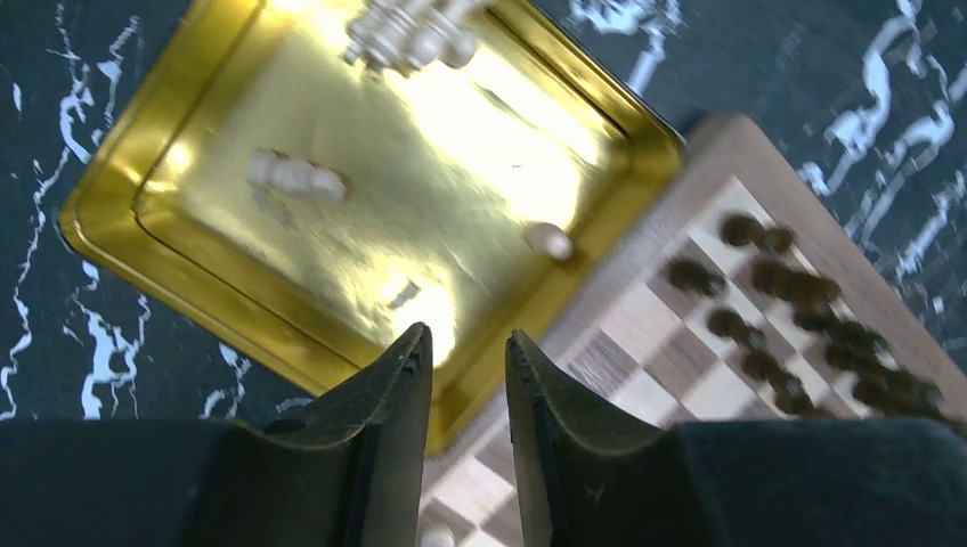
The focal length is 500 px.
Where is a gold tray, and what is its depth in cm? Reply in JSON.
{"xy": [498, 145], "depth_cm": 22.7}
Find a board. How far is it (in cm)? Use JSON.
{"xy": [635, 347], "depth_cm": 23.6}
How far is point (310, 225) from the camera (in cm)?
22.6
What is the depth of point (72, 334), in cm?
23.0
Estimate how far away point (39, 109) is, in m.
0.205
